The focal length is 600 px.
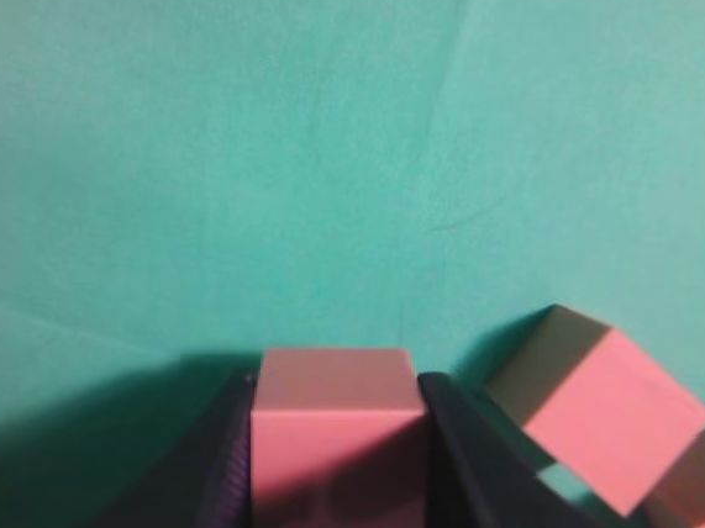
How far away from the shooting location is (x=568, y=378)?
0.14m

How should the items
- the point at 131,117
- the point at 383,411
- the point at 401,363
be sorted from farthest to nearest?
1. the point at 131,117
2. the point at 401,363
3. the point at 383,411

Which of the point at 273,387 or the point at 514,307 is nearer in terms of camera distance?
the point at 273,387

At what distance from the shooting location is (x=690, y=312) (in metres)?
0.17

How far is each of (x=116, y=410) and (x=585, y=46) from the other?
15.5cm

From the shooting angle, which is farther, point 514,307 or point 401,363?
point 514,307

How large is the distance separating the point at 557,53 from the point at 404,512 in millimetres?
118

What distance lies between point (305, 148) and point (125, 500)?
0.332ft

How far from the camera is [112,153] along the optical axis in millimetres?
155

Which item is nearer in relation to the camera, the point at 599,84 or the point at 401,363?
the point at 401,363

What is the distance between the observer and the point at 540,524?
0.238ft

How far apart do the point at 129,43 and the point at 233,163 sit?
0.132ft

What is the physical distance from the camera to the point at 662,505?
0.15 metres

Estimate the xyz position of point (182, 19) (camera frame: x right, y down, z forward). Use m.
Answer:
(-0.044, -0.063, 0.153)

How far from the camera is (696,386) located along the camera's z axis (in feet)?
0.55

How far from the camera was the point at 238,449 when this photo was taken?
96 mm

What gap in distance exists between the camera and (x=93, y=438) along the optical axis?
16.2 centimetres

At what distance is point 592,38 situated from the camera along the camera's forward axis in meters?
0.16

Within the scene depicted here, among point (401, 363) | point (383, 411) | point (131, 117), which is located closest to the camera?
point (383, 411)

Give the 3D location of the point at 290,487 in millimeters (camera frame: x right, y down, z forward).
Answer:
(-10, 37, 102)

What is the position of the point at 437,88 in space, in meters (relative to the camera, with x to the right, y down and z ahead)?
(0.022, -0.046, 0.157)

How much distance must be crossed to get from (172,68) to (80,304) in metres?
0.07
